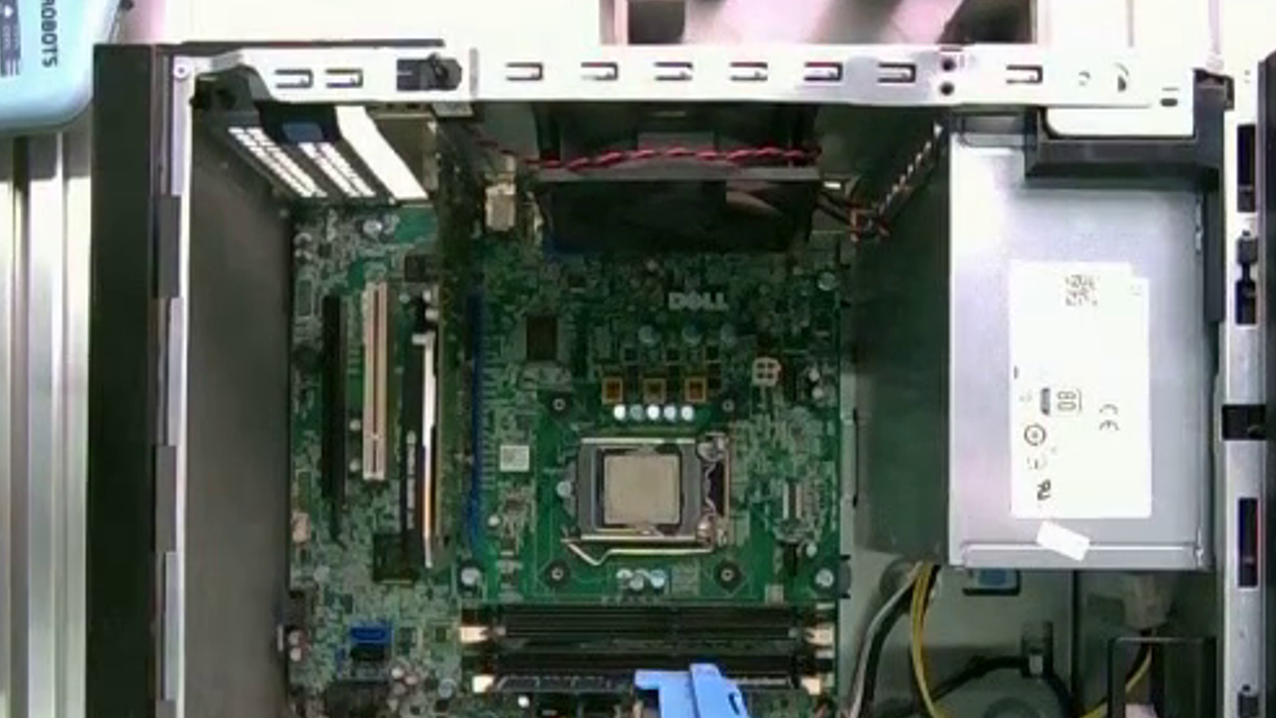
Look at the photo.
Query: in the frame, does the circuit board near (x=571, y=444) sit left or right of the small white sticker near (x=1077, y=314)?
Result: Left.
Query: When the circuit board near (x=571, y=444) is moved over to the small white sticker, does it end up farther from the camera or closer to it?
Result: Closer.
Query: Moving the small white sticker toward the circuit board near (x=571, y=444): up or down, as seen in the picture?
Result: Down.
